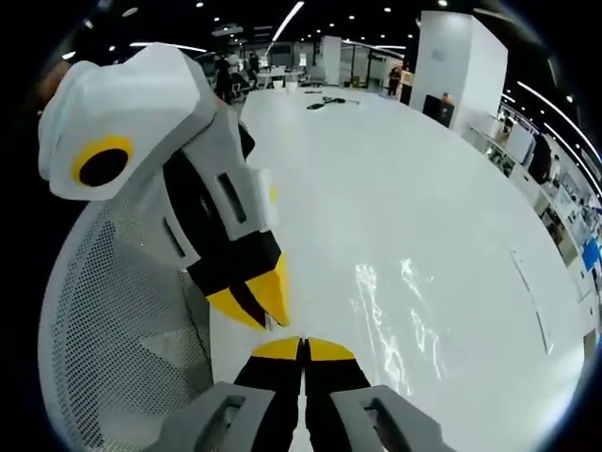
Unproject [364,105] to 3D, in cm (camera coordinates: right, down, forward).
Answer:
(32.9, -71.7, 83.4)

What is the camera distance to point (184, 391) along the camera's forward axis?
0.136 metres

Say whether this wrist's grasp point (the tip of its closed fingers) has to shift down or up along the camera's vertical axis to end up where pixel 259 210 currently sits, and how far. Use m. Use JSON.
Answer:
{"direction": "up", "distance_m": 0.071}

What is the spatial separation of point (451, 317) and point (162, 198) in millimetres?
319

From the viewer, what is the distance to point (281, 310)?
0.119 meters

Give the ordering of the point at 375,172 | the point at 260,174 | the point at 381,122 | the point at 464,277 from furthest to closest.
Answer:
the point at 381,122
the point at 375,172
the point at 464,277
the point at 260,174

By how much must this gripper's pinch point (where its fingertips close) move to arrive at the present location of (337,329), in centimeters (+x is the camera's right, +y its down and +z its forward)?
(2.5, 3.8, 6.5)

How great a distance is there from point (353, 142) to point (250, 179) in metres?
0.482

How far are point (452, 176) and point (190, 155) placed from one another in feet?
1.977

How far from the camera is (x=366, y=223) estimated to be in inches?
11.34

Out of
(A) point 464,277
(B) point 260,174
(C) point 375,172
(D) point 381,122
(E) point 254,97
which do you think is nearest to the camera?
(B) point 260,174

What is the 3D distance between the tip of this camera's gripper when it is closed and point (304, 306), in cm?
8.4

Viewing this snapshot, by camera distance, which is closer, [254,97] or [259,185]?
[259,185]

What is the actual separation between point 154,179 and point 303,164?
13.44 inches

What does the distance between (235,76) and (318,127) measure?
4.101m

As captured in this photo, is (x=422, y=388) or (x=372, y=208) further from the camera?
(x=372, y=208)

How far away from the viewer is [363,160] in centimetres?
41.3

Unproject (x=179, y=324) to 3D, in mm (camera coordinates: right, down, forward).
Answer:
(-144, 97, 183)

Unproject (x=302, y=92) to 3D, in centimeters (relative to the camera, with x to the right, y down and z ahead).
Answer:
(-0.1, -94.5, 100.2)

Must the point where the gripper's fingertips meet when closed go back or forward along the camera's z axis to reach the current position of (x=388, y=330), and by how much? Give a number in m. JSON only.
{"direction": "forward", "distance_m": 0.063}

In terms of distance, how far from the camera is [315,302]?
0.696 ft

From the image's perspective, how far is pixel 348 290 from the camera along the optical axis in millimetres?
221

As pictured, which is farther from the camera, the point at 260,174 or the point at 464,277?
the point at 464,277

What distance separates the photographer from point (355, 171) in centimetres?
37.9

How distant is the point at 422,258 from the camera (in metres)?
0.250

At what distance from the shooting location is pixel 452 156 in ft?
1.700

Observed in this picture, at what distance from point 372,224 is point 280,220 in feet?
0.451
